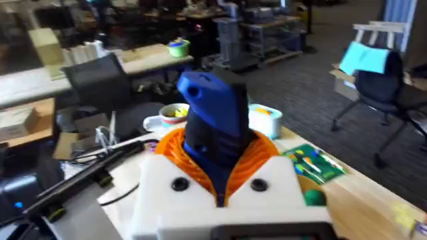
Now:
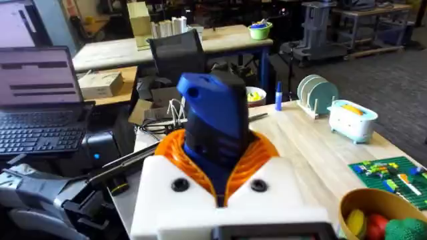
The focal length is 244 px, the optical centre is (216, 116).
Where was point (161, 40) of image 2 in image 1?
[77, 67]
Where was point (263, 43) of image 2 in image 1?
[184, 59]
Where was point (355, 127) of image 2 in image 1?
[268, 125]
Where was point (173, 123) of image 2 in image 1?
[105, 151]
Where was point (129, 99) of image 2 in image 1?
[49, 134]
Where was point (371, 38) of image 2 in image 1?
[277, 46]
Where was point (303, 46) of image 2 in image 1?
[222, 59]
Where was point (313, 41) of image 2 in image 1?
[230, 53]
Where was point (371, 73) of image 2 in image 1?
[281, 76]
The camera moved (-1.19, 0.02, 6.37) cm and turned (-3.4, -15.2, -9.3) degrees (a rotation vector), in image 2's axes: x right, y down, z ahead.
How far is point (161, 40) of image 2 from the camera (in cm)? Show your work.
Same point in image 1: (77, 67)
Lens distortion: small
Corrected for the turn = (77, 67) rotated by (3.4, 15.2, 9.3) degrees = (161, 42)
Disparity in y = 42 - 40 = 2 px, too small to triangulate
Depth by eye: about 173.6 cm
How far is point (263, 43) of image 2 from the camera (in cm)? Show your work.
Same point in image 1: (184, 59)
Lens distortion: small
Corrected for the turn = (184, 59) rotated by (3.4, 15.2, 9.3) degrees = (260, 44)
Disparity in x = 260 - 263 = -3 px, too small to triangulate
Depth by eye: about 203.4 cm
